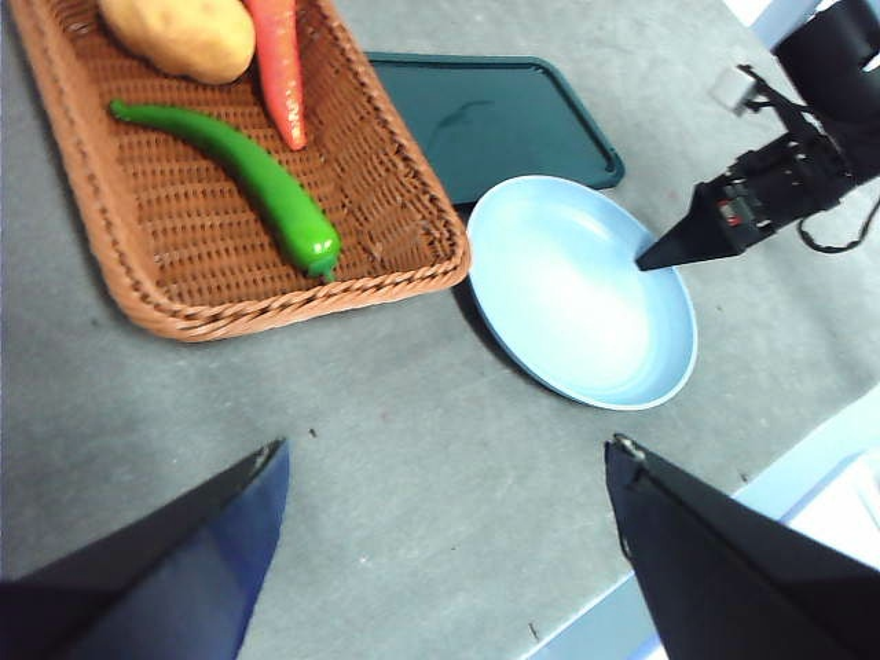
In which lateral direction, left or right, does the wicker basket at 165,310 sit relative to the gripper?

Left.

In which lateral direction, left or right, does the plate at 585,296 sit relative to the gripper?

Right.

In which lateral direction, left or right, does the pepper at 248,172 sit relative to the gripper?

Left.

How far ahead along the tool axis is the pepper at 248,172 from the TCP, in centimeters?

25.8 centimeters.

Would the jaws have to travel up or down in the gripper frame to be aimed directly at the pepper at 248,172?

Up.

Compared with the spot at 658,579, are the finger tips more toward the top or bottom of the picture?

Top.

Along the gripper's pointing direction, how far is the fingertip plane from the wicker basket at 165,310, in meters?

0.142 meters.

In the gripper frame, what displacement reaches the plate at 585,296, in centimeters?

10.5 centimeters to the right / 7.3 centimeters down / 35.0 centimeters forward.

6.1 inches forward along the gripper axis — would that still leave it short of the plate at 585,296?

Yes.

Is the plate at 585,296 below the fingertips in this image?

No.

